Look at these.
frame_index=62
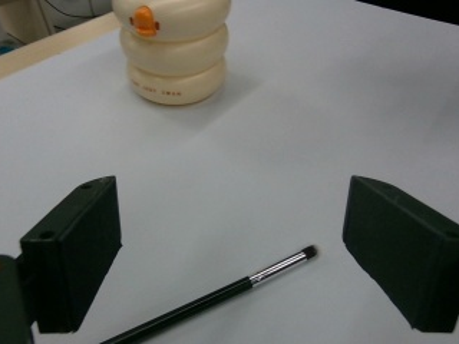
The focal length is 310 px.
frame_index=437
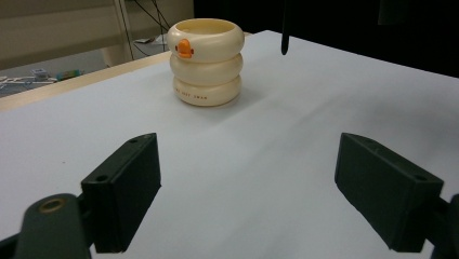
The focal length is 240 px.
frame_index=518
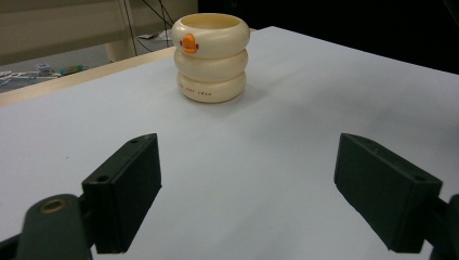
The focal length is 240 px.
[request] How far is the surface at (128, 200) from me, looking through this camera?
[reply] It's roughly 7.2 cm from the lens.
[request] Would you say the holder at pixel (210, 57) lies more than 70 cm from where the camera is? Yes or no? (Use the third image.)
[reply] no
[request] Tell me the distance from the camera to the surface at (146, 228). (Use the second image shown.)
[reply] Maybe 19.2 cm.
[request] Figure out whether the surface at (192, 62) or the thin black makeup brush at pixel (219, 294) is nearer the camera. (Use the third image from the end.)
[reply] The thin black makeup brush at pixel (219, 294), it seems.
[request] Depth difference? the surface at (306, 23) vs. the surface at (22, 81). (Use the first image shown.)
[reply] by 12.4 cm
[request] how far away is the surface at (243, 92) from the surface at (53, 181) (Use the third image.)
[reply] They're about 25.8 cm apart.
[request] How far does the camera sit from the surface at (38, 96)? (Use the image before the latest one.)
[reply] The camera is 38.5 cm from the surface at (38, 96).
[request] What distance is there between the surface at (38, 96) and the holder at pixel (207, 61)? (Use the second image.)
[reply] I'd say 30.6 cm.
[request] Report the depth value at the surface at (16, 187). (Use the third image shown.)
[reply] It's roughly 21.5 cm from the lens.
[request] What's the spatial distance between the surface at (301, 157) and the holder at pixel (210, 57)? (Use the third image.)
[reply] Approximately 15.8 cm.
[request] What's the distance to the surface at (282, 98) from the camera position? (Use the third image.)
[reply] About 35.3 cm from the camera.
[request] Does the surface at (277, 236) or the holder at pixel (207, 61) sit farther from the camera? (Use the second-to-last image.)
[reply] It would be the holder at pixel (207, 61).
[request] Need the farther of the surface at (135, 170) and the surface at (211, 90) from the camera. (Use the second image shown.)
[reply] The surface at (211, 90) is more distant.
